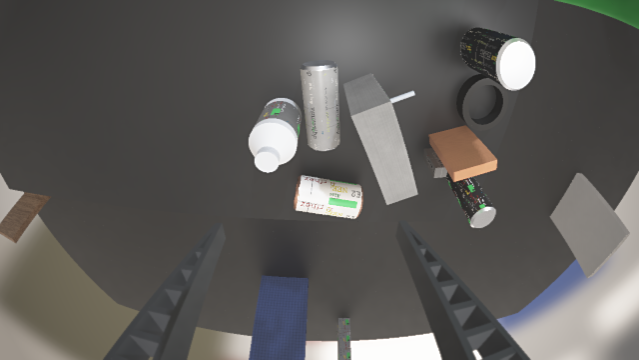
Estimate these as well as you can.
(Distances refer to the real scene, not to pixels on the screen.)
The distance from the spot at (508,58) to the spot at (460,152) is 17 centimetres.
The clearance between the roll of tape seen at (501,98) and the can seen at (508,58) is 1 centimetre.
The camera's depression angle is 52 deg.
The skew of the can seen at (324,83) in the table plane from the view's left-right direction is 86 deg.
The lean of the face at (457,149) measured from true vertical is 0 deg.
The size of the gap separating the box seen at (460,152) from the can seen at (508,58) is 11 centimetres.
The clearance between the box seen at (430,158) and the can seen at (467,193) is 5 centimetres.
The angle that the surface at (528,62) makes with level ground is 0 deg.
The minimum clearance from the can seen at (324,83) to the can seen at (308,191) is 7 centimetres.
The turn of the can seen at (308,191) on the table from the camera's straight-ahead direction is 80 deg.
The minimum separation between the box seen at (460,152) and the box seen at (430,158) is 1 centimetre.
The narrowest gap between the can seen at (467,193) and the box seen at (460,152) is 6 centimetres.
